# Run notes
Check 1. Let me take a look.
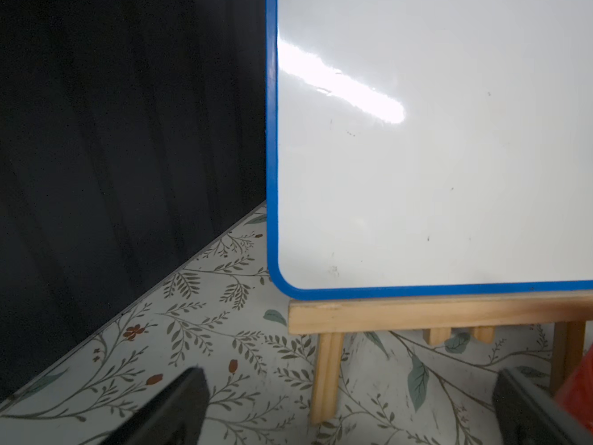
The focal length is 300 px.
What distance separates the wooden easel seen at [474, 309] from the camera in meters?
0.155

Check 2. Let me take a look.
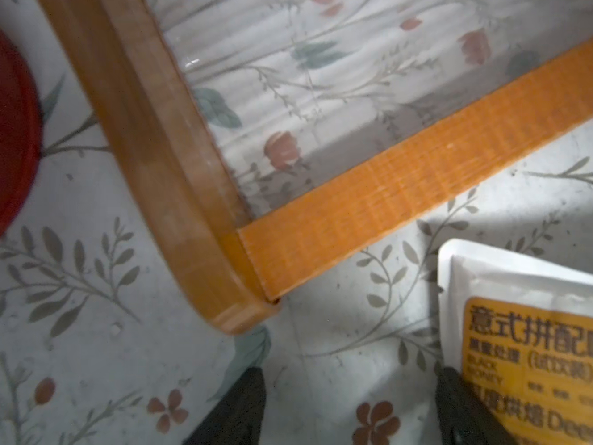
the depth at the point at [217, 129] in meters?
0.106

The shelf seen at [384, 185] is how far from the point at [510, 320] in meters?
0.051

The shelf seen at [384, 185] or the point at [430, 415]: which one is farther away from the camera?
point at [430, 415]

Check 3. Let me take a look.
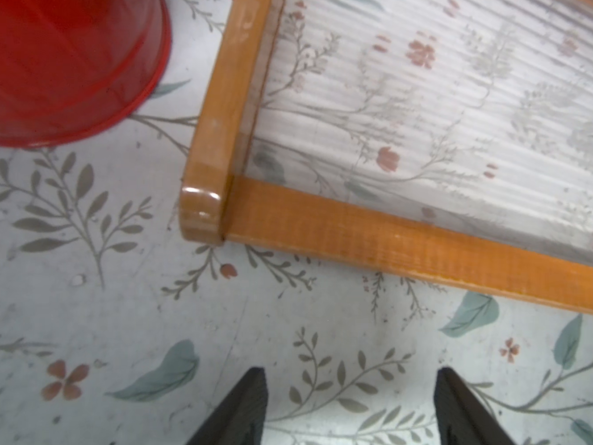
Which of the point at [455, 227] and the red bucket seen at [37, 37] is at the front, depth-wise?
red bucket seen at [37, 37]

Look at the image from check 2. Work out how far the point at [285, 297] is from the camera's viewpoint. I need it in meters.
0.104

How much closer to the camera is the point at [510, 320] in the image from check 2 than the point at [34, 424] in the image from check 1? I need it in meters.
0.139

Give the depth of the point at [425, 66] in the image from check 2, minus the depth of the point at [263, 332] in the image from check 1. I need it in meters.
-0.160

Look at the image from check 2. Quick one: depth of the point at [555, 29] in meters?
0.093

